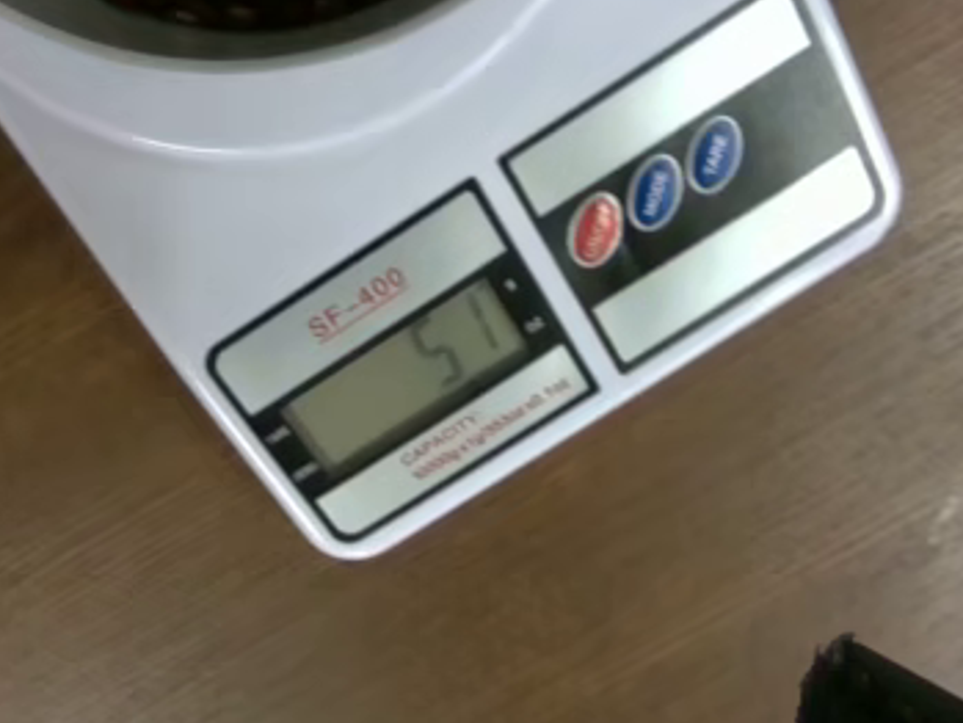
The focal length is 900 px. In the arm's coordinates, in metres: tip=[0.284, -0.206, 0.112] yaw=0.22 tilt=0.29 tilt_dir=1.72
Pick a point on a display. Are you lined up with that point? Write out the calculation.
Display: pixel (462, 338)
Where the gripper would land: (385, 439)
Error right in the picture ~ 0.016 m
Error up in the picture ~ 0.023 m
Picture right, in the arm's axes = (cos(yaw), sin(yaw)) = (cos(0.22), sin(0.22)) = (0.976, 0.218)
Picture up, in the arm's axes = (-sin(yaw), cos(yaw)) = (-0.218, 0.976)
Move = error right * picture right + error up * picture up = 0.016 * (0.976, 0.218) + 0.023 * (-0.218, 0.976) = (0.011, 0.026) m
Goal = tip + move = (0.284, -0.206) + (0.011, 0.026) = (0.295, -0.180) m
Distance to move = sqrt(0.011**2 + 0.026**2) = 0.028 m
Lined up (within 0.02 m)? 0.028 >= 0.02, so no
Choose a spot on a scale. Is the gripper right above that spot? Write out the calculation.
Scale: pixel (442, 208)
Where the gripper would land: (385, 439)
Error right in the picture ~ 0.011 m
Error up in the picture ~ 0.051 m
Picture right, in the arm's axes = (cos(yaw), sin(yaw)) = (cos(0.22), sin(0.22)) = (0.976, 0.218)
Picture up, in the arm's axes = (-sin(yaw), cos(yaw)) = (-0.218, 0.976)
Move = error right * picture right + error up * picture up = 0.011 * (0.976, 0.218) + 0.051 * (-0.218, 0.976) = (0.000, 0.052) m
Goal = tip + move = (0.284, -0.206) + (0.000, 0.052) = (0.284, -0.154) m
Distance to move = sqrt(0.000**2 + 0.052**2) = 0.052 m
Lined up (within 0.02 m)? 0.052 >= 0.02, so no
